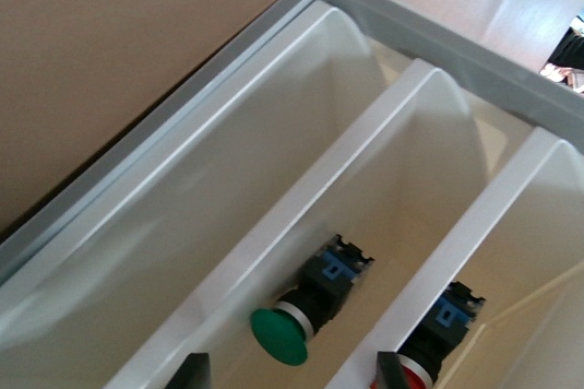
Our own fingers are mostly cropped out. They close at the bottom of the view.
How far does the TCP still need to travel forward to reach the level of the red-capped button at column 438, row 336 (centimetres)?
5.0
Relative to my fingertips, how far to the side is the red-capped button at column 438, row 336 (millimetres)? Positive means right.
71
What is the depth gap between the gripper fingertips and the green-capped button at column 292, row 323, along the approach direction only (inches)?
2.5
